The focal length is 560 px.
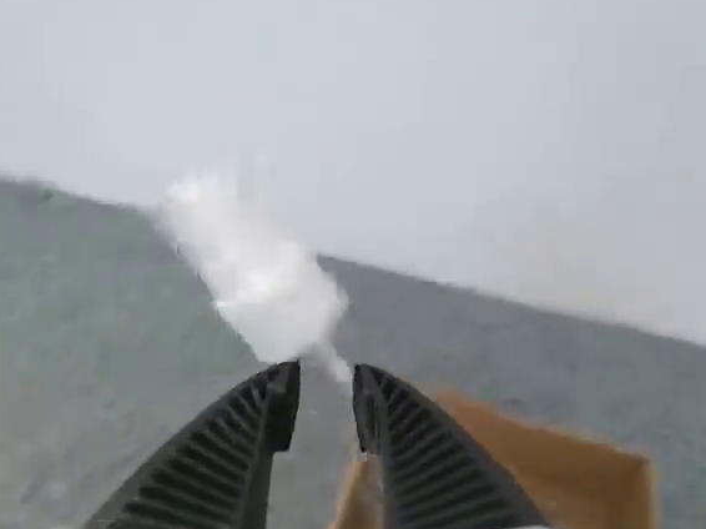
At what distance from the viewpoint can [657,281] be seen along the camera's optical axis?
1.707ft

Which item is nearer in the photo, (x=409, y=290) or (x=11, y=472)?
(x=11, y=472)

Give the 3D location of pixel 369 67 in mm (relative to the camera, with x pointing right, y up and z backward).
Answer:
(14, 158, -453)

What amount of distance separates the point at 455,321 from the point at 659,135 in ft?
0.729

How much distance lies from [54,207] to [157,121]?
14.1cm

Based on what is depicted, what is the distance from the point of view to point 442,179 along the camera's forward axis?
515 mm

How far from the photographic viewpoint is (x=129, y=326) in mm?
468

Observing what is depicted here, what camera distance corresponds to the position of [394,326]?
19.61 inches

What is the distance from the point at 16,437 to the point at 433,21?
0.414 meters

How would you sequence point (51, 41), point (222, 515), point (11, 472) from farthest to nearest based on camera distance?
point (51, 41)
point (11, 472)
point (222, 515)

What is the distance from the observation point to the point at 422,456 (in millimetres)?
97

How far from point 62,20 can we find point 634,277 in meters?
0.554

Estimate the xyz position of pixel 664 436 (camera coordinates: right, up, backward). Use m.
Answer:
(0.239, -0.132, -0.429)

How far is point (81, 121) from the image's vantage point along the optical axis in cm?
56.4

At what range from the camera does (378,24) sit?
42.1 centimetres

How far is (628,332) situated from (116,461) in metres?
0.434

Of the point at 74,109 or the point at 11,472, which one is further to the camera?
the point at 74,109

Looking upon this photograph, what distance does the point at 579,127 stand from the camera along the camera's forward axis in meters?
0.440

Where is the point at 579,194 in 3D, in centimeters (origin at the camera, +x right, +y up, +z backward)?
(19.7, 6.1, -48.6)

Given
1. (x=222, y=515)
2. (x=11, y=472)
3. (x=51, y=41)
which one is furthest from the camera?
(x=51, y=41)

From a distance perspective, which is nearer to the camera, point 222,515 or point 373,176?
point 222,515

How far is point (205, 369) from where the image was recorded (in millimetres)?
442

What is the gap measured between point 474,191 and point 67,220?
1.294ft
